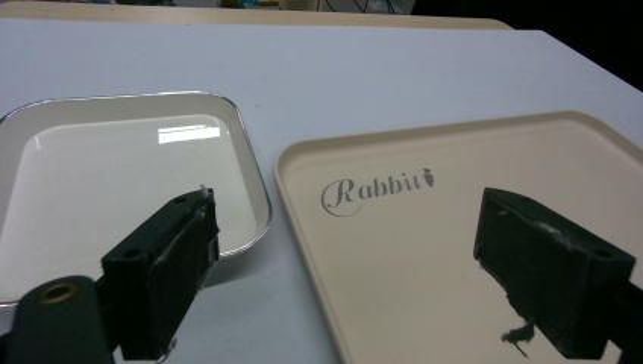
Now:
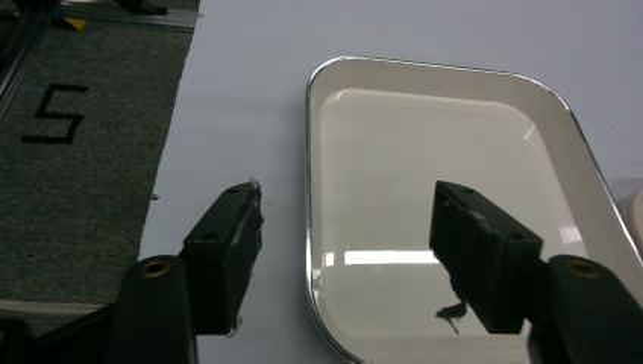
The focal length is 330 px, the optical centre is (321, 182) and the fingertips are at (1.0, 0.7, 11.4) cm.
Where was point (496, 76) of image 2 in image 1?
[187, 95]
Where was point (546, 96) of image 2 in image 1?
[223, 102]
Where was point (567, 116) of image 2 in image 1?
[236, 113]
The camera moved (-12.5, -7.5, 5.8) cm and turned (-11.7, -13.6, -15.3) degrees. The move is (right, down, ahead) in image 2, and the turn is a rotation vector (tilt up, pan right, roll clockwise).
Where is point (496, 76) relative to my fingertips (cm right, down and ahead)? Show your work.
Same point in image 1: (187, 95)
Lens distortion: small
Without the rotation = (187, 95) rotated by (11.7, 13.6, 15.3) degrees = (300, 2)
Disparity in x = 300 - 496 = -196 px
Pixels from centre = 300 - 321 = -21 px
Depth = (focal length * move right - pixels from centre * move ahead) / disparity = (330 * (-12.5) - (-21) * 5.8) / (-196) = (-4125 - (-121.8)) / (-196) = -4003.2 / (-196) = 20.4 cm
Right of the camera = (x - centre x) * depth / focal length = (496 - 321) * 20.4 / 330 = 10.8 cm
Down from the camera = (y - centre y) * depth / focal length = (76 - 182) * 20.4 / 330 = -6.6 cm
From the fingertips = (right, down, depth) - fingertips = (10.8, -6.6, 20.4) - (1.0, 0.7, 11.4) = (9.8, -7.3, 9.0) cm
Between the fingers? no
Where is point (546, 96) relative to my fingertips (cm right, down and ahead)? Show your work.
Same point in image 1: (223, 102)
Lens distortion: small
Without the rotation = (223, 102) rotated by (11.7, 13.6, 15.3) degrees = (334, 16)
Disparity in x = 334 - 546 = -212 px
Pixels from centre = 334 - 321 = 13 px
Depth = (focal length * move right - pixels from centre * move ahead) / disparity = (330 * (-12.5) - 13 * 5.8) / (-212) = (-4125 - 75.4) / (-212) = -4200.4 / (-212) = 19.8 cm
Right of the camera = (x - centre x) * depth / focal length = (546 - 321) * 19.8 / 330 = 13.5 cm
Down from the camera = (y - centre y) * depth / focal length = (96 - 182) * 19.8 / 330 = -5.2 cm
From the fingertips = (right, down, depth) - fingertips = (13.5, -5.2, 19.8) - (1.0, 0.7, 11.4) = (12.5, -5.9, 8.4) cm
Between the fingers? no
